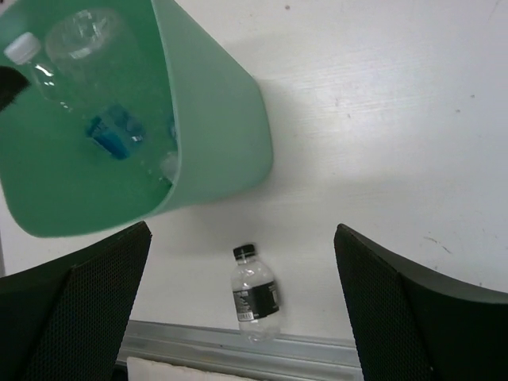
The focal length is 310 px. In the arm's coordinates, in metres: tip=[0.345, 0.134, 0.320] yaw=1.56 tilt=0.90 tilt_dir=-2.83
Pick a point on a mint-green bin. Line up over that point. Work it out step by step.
Mint-green bin: at (66, 188)
Going straight down, the gripper lands at: (331, 197)
Offset right in the picture ≈ -0.249 m
Offset up in the picture ≈ 0.013 m
Picture right, in the arm's axes = (cos(yaw), sin(yaw)) = (cos(1.56), sin(1.56)) = (0.011, 1.000)
Picture up, in the arm's axes = (-sin(yaw), cos(yaw)) = (-1.000, 0.011)
Move = offset right * picture right + offset up * picture up = -0.249 * (0.011, 1.000) + 0.013 * (-1.000, 0.011) = (-0.016, -0.249) m
Target = tip + move = (0.345, 0.134) + (-0.016, -0.249) = (0.329, -0.115) m
Length of the move = sqrt((-0.016)^2 + (-0.249)^2) = 0.250 m
Lined up before the move (within 0.02 m)? 0.250 >= 0.02, so no
